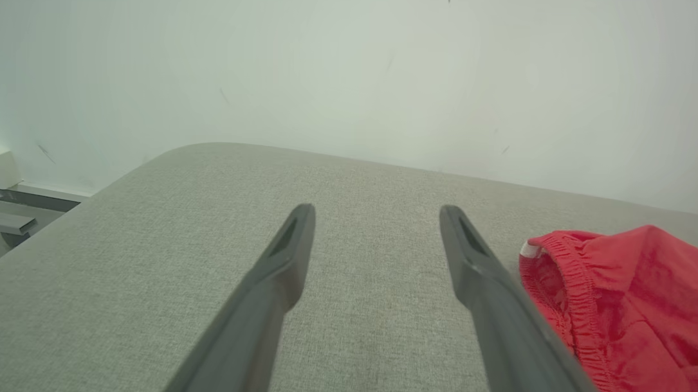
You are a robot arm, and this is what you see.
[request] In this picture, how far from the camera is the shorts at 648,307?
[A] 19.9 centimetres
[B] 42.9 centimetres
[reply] A
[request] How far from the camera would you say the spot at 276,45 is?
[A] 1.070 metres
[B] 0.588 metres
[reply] B
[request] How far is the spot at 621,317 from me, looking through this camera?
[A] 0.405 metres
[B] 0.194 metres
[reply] B
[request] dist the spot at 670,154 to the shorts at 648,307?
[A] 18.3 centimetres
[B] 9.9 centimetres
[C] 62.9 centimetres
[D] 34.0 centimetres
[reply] C
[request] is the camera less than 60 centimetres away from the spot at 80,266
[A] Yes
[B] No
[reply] A
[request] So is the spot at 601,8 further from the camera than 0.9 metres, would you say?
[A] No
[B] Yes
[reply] A
